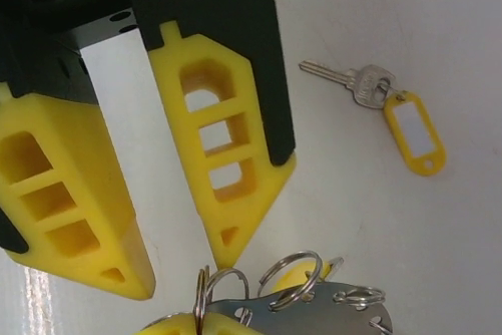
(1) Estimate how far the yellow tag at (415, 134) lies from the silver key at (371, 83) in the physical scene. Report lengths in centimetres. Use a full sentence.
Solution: Measured in 3D, the distance from the silver key at (371, 83) to the yellow tag at (415, 134) is 3.7 centimetres.
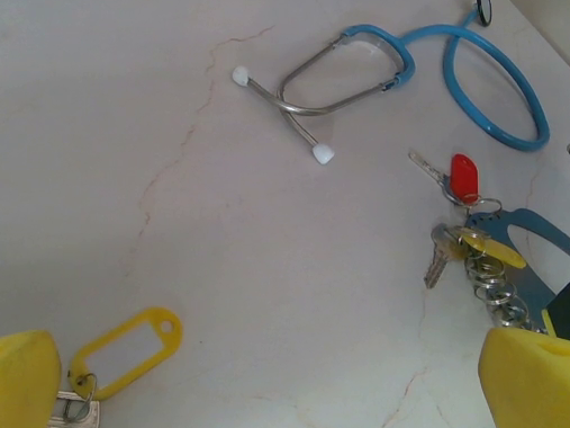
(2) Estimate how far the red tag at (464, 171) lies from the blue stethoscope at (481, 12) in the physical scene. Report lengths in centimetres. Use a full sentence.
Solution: Measured in 3D, the distance from the blue stethoscope at (481, 12) to the red tag at (464, 171) is 25.8 centimetres.
